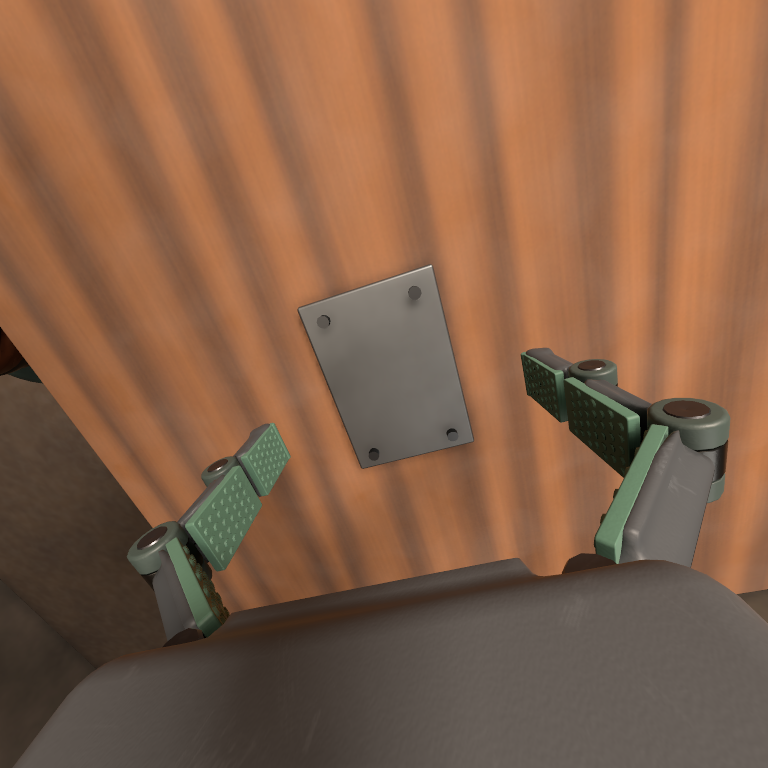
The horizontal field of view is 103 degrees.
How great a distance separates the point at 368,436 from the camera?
0.748 ft

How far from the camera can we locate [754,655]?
0.090ft

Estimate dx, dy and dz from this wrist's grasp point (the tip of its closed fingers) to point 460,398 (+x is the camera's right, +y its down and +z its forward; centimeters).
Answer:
(4.7, -0.3, 4.5)

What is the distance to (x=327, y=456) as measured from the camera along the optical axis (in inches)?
9.55

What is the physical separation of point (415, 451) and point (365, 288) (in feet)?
0.404

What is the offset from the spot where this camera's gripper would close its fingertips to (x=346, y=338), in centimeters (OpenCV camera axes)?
(-3.2, -4.4, 3.2)

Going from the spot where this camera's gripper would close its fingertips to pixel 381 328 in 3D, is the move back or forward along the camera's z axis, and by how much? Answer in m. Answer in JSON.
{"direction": "forward", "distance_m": 0.029}

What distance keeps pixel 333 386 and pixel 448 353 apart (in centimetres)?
8.2

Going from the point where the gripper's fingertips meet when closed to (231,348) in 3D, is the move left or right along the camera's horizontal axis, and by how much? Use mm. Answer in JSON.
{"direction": "left", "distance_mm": 113}

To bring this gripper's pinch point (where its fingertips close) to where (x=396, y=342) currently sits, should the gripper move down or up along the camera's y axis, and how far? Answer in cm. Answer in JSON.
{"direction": "up", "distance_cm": 4.1}

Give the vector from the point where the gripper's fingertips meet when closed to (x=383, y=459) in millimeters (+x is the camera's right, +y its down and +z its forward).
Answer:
(-7, 44, 65)

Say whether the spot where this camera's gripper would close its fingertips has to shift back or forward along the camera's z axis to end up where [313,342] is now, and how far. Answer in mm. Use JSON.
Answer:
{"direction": "forward", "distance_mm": 33}

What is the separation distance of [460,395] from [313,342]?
0.351 feet

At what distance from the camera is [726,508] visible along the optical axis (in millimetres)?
250

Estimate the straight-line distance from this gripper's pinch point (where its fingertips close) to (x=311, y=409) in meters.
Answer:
0.085

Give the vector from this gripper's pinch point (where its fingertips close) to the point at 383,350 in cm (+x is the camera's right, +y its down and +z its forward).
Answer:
(-0.7, -3.6, 3.4)

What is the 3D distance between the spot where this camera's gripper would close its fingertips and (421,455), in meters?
0.085

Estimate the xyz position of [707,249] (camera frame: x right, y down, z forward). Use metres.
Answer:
(0.192, -0.080, 0.182)

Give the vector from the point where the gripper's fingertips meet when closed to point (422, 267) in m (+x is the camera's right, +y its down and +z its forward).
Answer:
(0.016, -0.084, 0.015)

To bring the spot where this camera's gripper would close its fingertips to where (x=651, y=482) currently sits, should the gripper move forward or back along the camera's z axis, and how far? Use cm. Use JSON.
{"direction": "back", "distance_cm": 10.3}
